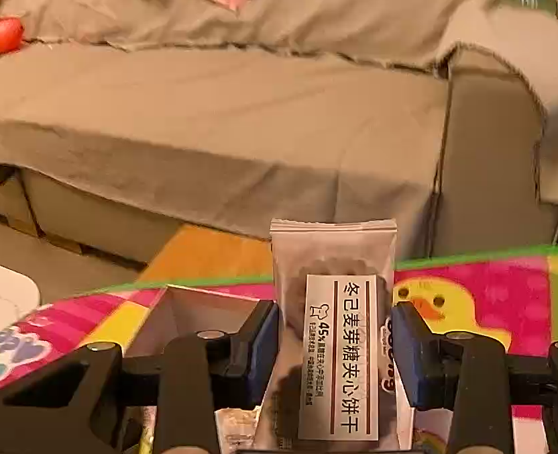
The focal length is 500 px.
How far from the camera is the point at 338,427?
0.387ft

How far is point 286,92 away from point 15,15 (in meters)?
1.43

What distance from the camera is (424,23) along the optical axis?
124.2 cm

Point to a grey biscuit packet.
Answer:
(337,332)

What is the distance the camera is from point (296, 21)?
1374mm

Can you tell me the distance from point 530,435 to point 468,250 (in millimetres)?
581

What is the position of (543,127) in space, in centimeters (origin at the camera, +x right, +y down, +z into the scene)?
(40.1, -14.9, 67.6)

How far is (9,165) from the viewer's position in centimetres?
124.8

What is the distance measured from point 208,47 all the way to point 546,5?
39.30 inches

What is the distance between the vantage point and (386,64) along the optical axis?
51.55 inches

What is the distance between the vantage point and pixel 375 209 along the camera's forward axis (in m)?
0.87

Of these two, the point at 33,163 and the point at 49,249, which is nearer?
the point at 33,163

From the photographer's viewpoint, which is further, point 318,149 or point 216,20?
point 216,20

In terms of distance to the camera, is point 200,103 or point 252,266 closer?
point 252,266

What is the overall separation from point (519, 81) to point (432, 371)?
2.356ft

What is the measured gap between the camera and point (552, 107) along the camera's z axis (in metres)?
0.65

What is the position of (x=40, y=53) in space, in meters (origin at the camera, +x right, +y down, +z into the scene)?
(-0.872, -0.599, 1.578)

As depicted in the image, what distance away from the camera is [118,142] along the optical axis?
1.04 metres
